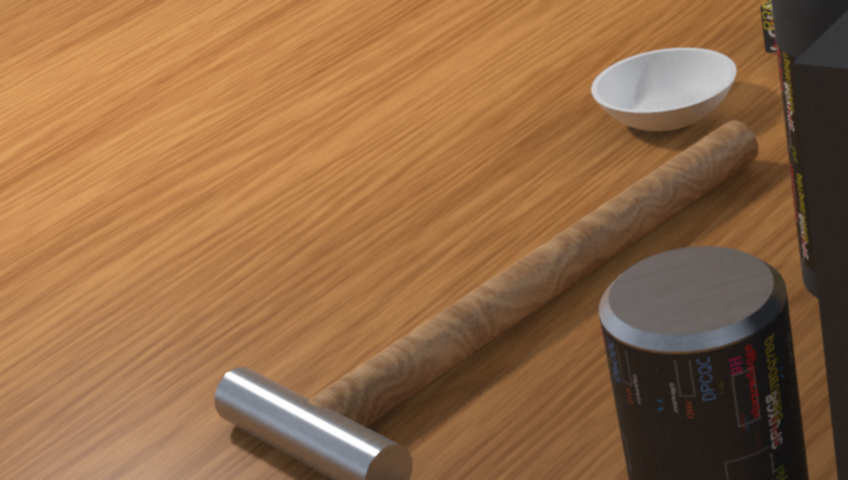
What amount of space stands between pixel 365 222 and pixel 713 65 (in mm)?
224

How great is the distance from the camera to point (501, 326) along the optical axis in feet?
2.718

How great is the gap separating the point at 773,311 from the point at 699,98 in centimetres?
42.9

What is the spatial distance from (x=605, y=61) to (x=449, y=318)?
0.329 metres

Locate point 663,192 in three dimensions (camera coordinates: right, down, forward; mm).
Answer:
(122, -24, 888)

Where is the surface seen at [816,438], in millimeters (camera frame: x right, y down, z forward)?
(163, 82, 724)

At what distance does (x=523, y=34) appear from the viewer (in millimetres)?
1154

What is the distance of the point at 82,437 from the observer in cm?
83.8

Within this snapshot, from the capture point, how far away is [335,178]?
1.025 metres

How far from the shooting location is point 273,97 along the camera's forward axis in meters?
1.147

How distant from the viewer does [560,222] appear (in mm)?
926

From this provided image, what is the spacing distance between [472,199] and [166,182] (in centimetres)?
21.0

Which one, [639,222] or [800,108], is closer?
[800,108]

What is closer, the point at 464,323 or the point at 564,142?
the point at 464,323

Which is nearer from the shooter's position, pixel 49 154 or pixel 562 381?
pixel 562 381

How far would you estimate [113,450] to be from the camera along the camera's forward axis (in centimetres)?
82.3

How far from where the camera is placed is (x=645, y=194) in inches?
34.80
